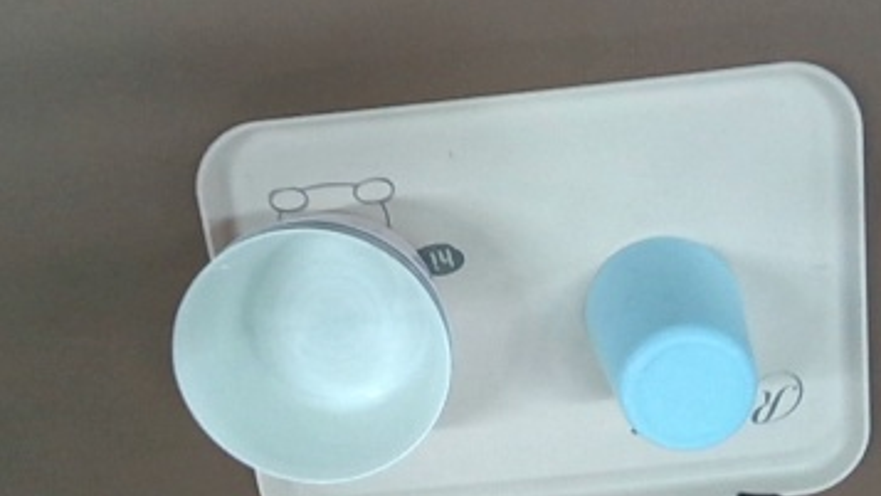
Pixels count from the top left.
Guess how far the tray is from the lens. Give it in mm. 449 mm.
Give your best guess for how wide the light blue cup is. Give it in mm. 60 mm.
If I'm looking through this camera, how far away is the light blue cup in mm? 397 mm.
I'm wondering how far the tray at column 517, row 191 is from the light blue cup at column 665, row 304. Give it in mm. 92 mm.
